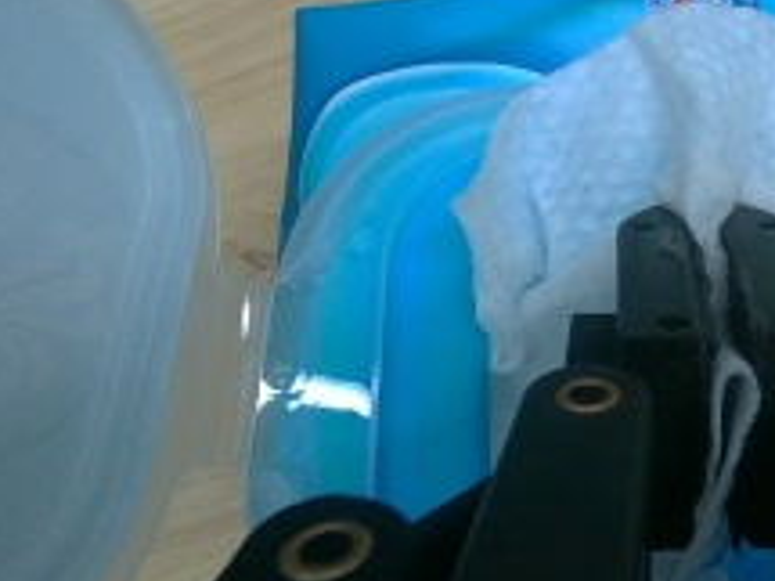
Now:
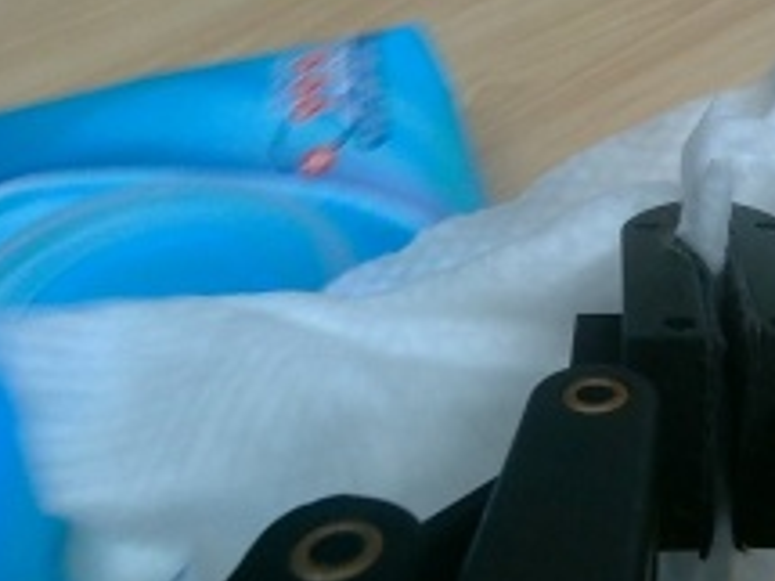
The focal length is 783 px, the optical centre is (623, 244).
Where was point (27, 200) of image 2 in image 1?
[395, 97]
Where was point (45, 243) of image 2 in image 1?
[424, 149]
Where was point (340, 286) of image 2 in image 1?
hidden
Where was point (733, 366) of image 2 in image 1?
on the gripper
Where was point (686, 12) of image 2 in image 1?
out of view
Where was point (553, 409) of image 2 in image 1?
on the gripper
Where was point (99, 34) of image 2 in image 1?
out of view
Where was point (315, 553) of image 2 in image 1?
on the gripper
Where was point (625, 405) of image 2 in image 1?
on the gripper
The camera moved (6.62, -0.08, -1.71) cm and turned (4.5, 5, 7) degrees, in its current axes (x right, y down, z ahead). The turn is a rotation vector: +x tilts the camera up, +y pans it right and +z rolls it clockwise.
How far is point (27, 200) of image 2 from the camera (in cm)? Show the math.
Match in image 1: (395, 97)
Lens distortion: too large to triangulate
Depth ~ 16.0 cm
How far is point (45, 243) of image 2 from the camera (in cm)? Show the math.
Match in image 1: (424, 149)
Lens distortion: small
With the camera's turn undone = (424, 149) rotated by (-4.5, -5, -7) degrees = (344, 239)
Disparity in x = 344 - 45 = 299 px
Pixels from centre = 344 - 623 = -279 px
Depth = (focal length * move right - pixels from centre * move ahead) / disparity = (783 * 6.62 - (-279) * (-1.71)) / 299 = (5183.46 - 477.09) / 299 = 4706.37 / 299 = 15.7 cm
